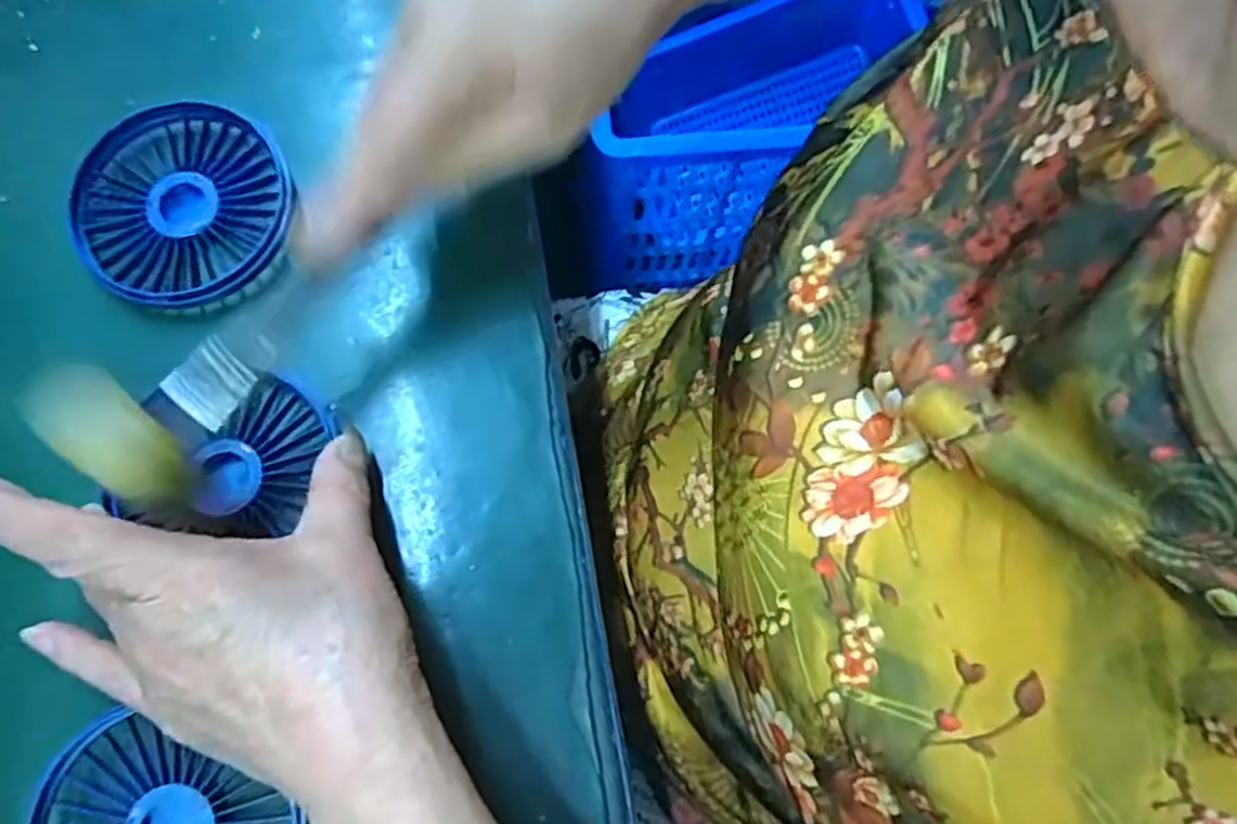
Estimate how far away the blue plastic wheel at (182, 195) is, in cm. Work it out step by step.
Endpoints: (67, 208), (295, 208)
Real size ≈ 9.2 cm
Size in the image = 295 − 67 = 228 px
Focal length ≈ 810 px
Depth = focal length × real size / size in the image = 810 × 9.2 / 228 = 32.7 cm
